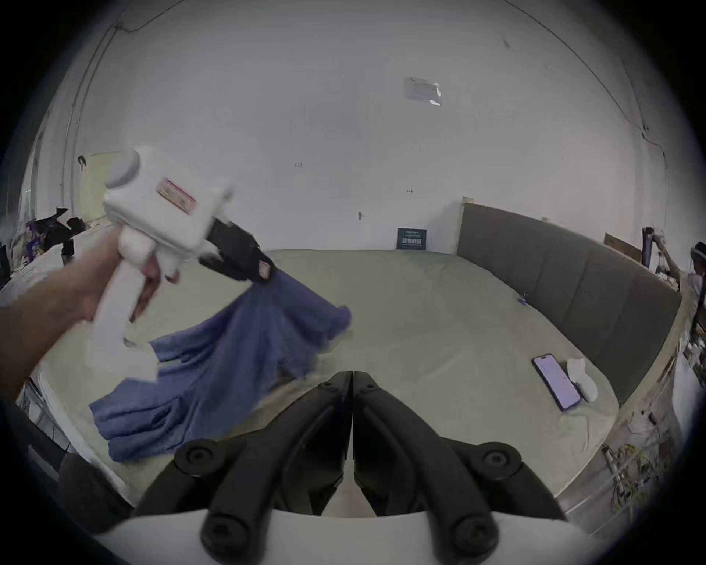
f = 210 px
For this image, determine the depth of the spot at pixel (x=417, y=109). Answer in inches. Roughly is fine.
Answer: 33 inches
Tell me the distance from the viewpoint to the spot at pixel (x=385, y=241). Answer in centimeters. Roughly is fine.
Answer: 117 centimeters
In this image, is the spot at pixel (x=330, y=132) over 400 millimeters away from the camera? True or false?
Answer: True
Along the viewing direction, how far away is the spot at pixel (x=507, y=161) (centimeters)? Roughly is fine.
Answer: 96 centimeters
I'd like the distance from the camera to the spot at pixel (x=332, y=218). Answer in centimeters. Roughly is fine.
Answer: 110 centimeters
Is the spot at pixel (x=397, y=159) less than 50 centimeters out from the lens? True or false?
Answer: False
